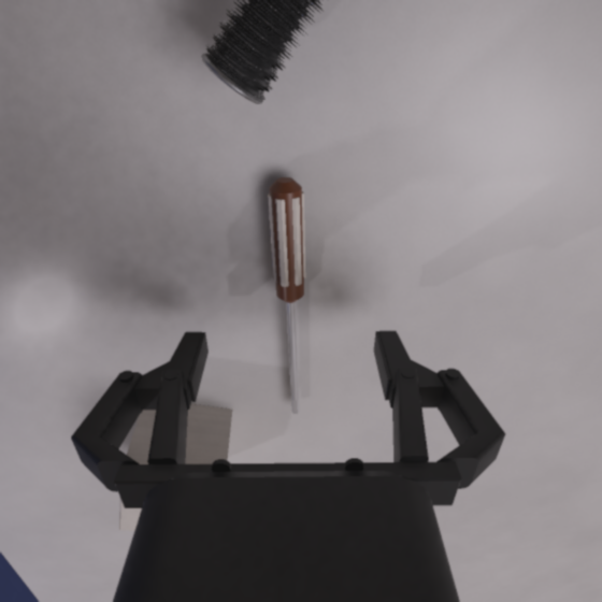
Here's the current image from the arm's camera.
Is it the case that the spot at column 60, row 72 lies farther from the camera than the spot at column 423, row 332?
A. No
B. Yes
A.
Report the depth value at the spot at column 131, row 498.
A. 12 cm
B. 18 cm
A.
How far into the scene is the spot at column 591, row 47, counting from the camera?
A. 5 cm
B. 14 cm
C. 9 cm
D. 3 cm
B.
